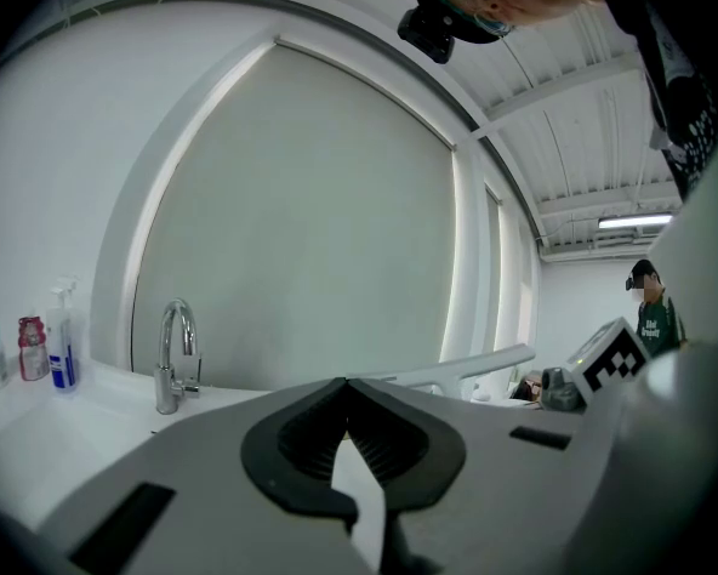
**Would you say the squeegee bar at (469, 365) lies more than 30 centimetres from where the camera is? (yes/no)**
No.

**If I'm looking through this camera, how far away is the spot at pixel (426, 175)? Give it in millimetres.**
1112 millimetres.

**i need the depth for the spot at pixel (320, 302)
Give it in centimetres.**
70.6 centimetres.

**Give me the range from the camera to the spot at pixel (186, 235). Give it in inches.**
17.5 inches.

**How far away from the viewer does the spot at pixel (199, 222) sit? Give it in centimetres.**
46.8 centimetres.

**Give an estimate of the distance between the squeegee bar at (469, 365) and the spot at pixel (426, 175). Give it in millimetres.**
1302 millimetres.

